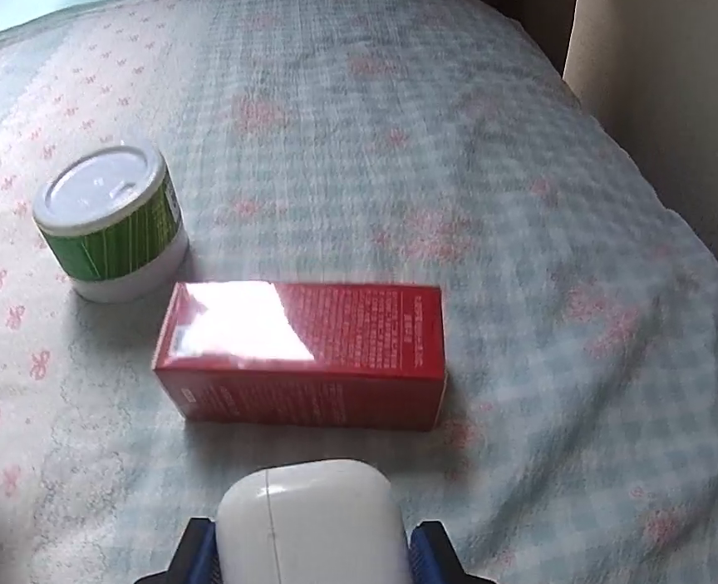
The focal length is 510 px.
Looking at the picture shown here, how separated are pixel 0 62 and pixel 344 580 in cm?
66.7

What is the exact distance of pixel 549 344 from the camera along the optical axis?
0.714ft

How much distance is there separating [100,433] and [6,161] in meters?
0.265

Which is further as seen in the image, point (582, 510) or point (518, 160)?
point (518, 160)

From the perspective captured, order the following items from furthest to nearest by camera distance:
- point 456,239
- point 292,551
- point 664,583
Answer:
point 456,239 → point 664,583 → point 292,551

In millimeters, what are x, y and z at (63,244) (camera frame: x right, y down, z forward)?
(-130, -28, 202)

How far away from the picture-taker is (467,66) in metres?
0.410

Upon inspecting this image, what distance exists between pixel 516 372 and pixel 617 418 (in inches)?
1.97

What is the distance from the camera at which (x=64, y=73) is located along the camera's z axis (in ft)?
1.352

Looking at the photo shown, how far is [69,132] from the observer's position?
33.5 cm

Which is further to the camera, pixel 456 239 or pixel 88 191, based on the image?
pixel 456 239

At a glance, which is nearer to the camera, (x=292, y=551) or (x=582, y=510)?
(x=292, y=551)

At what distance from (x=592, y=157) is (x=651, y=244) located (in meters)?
0.094

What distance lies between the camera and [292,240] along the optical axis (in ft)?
0.846

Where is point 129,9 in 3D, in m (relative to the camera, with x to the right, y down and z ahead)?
(-0.264, -0.368, 0.517)

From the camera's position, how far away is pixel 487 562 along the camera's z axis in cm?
15.6

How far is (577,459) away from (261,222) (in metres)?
0.191

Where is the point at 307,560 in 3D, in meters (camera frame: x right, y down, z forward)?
(-0.010, 0.054, 0.092)

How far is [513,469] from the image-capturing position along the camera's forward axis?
17.9 cm

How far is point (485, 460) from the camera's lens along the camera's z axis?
0.182 metres

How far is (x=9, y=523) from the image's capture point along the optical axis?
158 millimetres

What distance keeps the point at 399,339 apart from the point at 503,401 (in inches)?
2.28

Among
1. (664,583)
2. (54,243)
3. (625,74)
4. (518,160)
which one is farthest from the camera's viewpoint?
(625,74)
